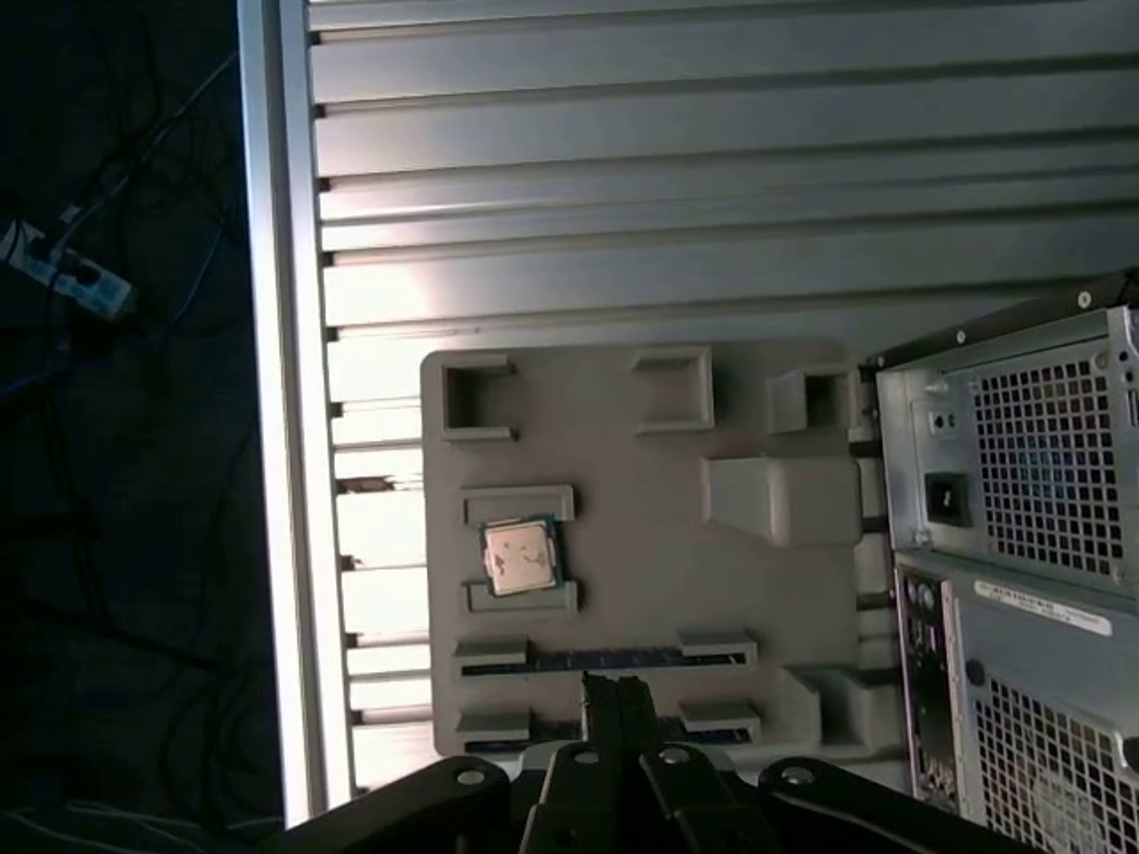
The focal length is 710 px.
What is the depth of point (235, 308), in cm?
119.4
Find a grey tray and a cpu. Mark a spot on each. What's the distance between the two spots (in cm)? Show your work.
Grey tray: at (605, 447), depth: about 36.0 cm
Cpu: at (520, 554), depth: about 34.5 cm
Offset across the image: about 6.7 cm
Depth offset = 36.0 - 34.5 = 1.5 cm
Distance = sqrt(offset across the image^2 + depth offset^2) = sqrt(6.7^2 + 1.5^2) = 6.9 cm
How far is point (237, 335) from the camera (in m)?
1.192
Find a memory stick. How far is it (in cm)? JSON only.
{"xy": [588, 659], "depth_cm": 34.8}
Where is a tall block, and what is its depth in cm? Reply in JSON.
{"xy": [776, 499], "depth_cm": 22.4}
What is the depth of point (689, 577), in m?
0.360
